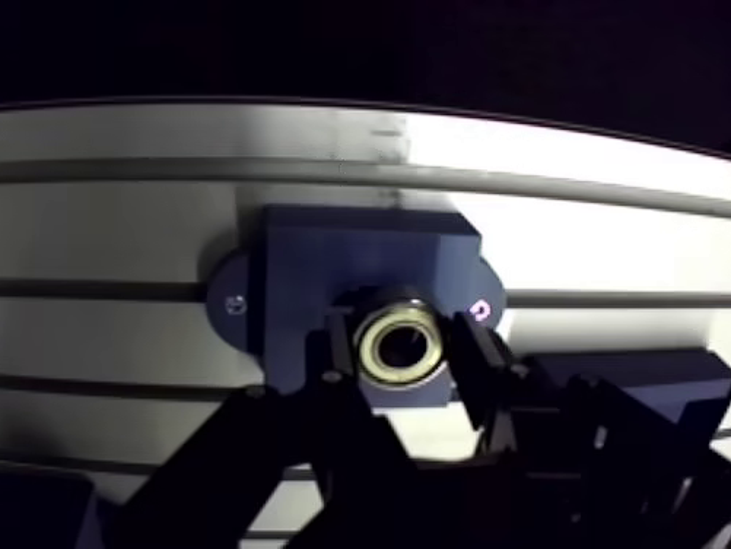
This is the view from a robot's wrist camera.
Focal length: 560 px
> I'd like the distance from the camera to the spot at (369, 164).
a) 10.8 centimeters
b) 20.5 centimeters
b
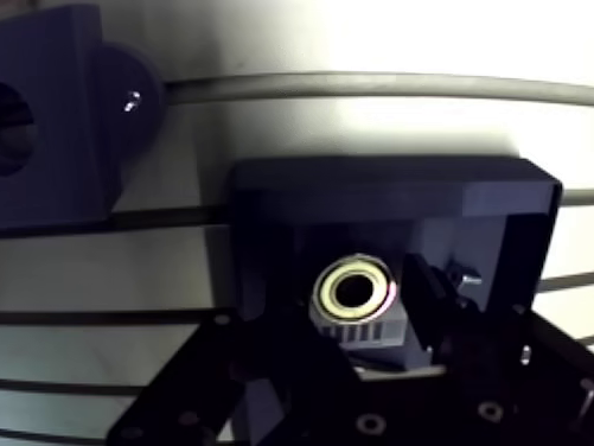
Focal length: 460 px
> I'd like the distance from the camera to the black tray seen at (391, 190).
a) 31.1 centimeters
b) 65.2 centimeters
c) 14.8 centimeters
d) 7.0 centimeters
c
